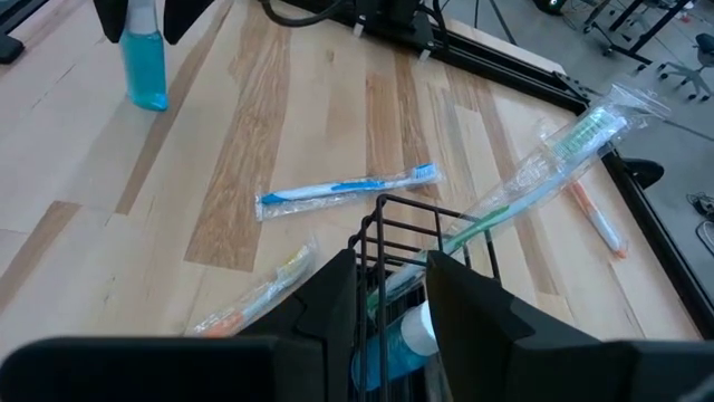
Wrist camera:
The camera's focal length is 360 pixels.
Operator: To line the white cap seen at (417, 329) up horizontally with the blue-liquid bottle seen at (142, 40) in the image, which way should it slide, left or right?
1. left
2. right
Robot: 1. left
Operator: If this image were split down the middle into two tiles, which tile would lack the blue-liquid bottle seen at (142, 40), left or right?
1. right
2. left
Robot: 1. right
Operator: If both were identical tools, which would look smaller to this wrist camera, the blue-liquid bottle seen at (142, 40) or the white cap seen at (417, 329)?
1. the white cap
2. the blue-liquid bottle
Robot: 2. the blue-liquid bottle
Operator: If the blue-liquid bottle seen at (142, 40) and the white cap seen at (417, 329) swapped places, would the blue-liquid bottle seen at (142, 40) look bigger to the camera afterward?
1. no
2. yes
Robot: 2. yes
